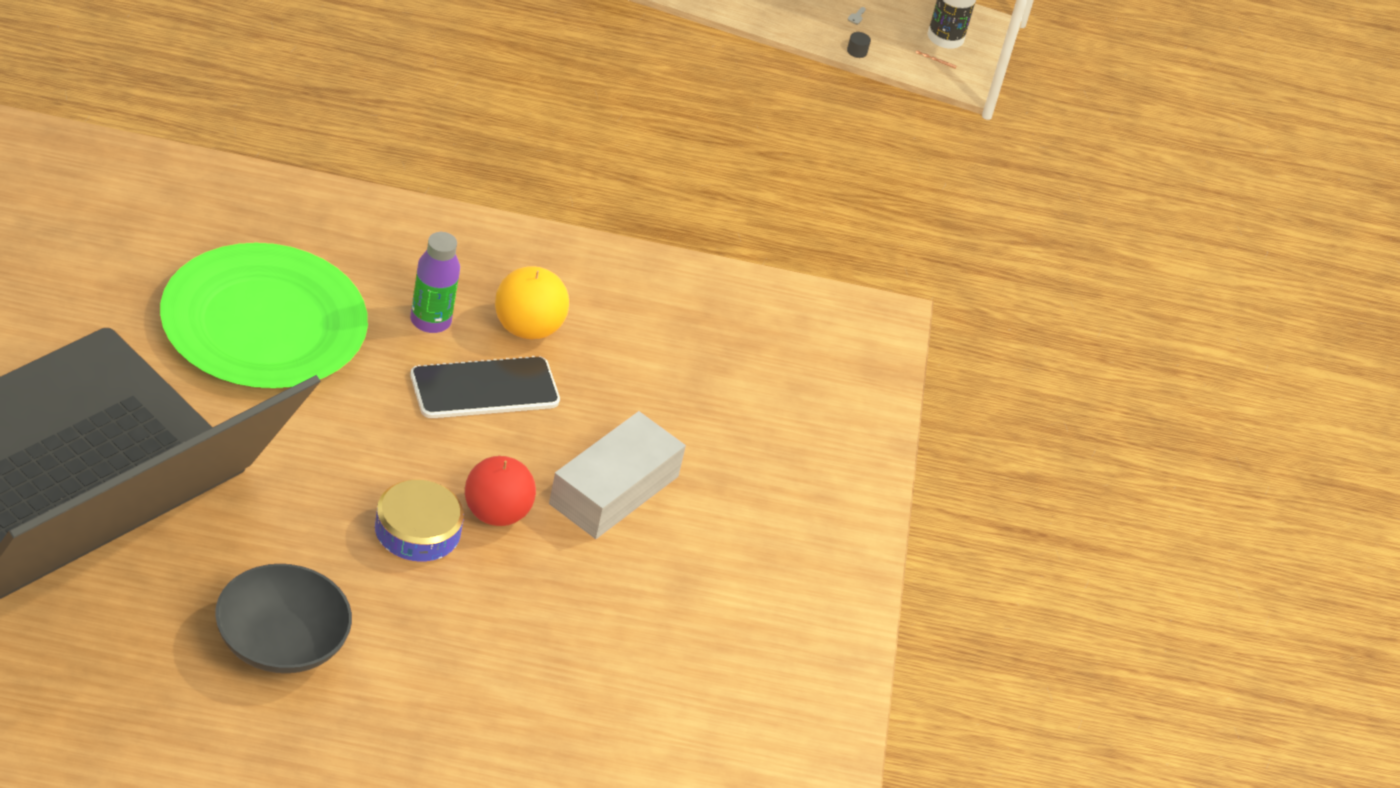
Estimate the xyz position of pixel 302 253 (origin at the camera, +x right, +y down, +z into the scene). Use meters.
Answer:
(-0.421, -0.149, 3.434)

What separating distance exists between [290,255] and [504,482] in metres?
0.41

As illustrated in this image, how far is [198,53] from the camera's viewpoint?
4630 mm

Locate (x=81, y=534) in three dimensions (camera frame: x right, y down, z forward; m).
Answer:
(-0.575, 0.131, 3.019)

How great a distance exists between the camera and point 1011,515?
4258mm

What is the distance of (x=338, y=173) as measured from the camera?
4502mm

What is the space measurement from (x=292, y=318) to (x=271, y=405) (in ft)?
1.24

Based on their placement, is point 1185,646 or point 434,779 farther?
point 1185,646

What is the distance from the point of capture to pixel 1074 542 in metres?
4.24

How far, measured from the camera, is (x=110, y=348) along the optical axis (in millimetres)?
3294

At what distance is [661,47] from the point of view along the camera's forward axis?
4.81 metres

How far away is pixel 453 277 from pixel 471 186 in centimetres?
118.7

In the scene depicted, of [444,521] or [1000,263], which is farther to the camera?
[1000,263]

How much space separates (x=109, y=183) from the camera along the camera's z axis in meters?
3.48

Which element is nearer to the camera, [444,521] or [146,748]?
[146,748]

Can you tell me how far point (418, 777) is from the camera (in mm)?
2995

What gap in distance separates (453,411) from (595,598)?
272 millimetres
